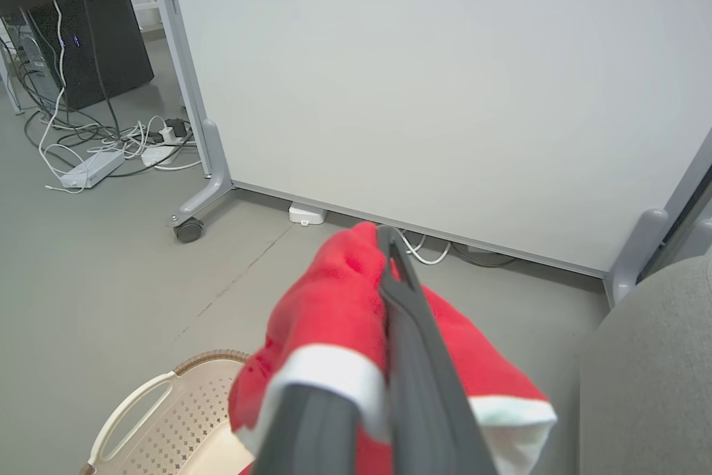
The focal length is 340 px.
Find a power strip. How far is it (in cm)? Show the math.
Location: (93, 169)
Endpoints: (66, 188), (119, 150)
Size in pixels = √((119 - 66)² + (188 - 150)²) = 65 px
Actual size ≈ 20.7 cm
Distance from the camera = focal length × actual size / size in pixels = 340 × 20.7 / 65 = 108.3 cm
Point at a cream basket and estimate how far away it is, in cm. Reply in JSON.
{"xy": [170, 412], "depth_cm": 41.2}
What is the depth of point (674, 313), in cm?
31.6
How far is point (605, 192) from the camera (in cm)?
58.0
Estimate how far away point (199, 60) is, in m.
0.728
